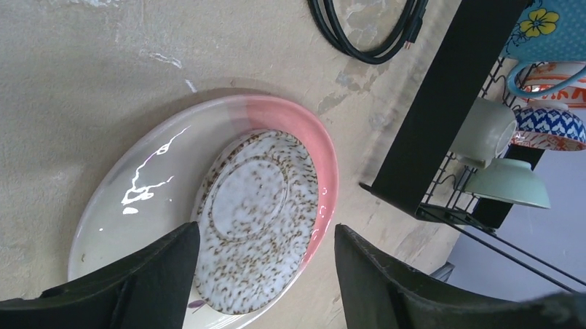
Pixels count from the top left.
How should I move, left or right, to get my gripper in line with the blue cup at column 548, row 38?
Right
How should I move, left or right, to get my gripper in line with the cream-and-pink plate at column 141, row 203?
Left
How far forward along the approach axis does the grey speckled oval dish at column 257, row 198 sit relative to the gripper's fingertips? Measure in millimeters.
56 millimeters
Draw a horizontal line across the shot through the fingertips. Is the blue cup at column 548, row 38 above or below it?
Above
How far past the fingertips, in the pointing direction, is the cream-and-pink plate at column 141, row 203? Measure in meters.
0.024 meters
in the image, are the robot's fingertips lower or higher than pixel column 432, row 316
Higher
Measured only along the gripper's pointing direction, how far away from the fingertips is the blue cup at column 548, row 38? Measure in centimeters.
21.7 centimeters
